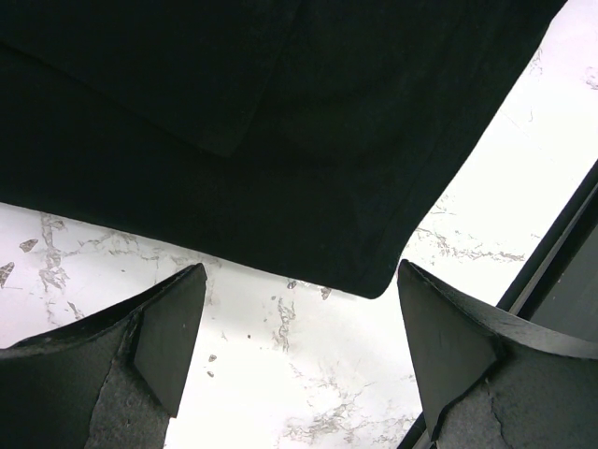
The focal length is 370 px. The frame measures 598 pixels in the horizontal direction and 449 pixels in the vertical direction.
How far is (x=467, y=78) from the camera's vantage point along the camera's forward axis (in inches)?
9.14

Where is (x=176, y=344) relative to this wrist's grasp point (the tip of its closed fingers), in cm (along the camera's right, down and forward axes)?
(-3.9, 1.9, -3.5)

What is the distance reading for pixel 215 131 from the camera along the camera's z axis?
200mm

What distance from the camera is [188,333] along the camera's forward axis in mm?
126

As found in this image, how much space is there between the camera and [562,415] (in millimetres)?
58

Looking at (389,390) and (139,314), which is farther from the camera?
(389,390)

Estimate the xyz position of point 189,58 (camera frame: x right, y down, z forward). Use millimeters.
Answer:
(-59, -86, 188)

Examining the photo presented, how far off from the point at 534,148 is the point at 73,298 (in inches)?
12.58

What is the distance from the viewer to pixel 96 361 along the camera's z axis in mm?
71

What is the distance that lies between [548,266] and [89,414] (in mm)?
339

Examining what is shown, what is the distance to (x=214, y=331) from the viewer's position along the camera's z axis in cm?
23.3

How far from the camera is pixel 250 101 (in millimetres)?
201

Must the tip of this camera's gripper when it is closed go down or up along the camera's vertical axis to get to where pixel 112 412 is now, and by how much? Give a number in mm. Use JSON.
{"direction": "down", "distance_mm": 21}

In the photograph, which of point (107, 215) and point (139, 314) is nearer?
point (139, 314)

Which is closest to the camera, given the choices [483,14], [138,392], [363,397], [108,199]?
[138,392]

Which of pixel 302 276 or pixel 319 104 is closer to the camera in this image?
pixel 319 104

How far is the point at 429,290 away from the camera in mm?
111

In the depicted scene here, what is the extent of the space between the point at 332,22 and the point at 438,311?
17.1 cm

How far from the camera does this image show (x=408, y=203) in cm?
24.4

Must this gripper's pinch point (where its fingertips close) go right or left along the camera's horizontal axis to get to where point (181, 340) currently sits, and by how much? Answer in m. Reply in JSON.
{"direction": "left", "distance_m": 0.038}

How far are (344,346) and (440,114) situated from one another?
171 millimetres

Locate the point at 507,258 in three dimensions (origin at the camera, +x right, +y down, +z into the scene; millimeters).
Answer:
(159, 26, 285)

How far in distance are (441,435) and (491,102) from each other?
21.6 centimetres

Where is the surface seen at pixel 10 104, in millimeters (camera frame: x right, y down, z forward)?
(-141, -58, 174)

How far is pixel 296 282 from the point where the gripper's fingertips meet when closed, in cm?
9.3

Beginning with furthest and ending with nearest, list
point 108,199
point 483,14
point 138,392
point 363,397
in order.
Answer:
point 363,397, point 483,14, point 108,199, point 138,392

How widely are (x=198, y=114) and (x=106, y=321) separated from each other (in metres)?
0.136
